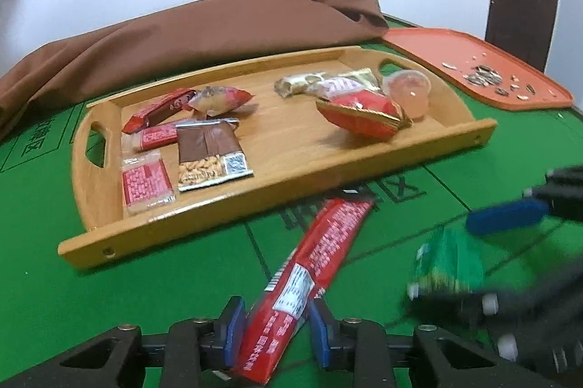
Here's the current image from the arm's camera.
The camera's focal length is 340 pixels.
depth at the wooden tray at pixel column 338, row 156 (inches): 8.7
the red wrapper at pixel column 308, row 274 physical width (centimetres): 2.3
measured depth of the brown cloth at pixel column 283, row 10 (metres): 0.512
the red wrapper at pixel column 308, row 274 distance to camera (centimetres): 17.4
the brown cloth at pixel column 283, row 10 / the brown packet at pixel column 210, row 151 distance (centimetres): 42.5
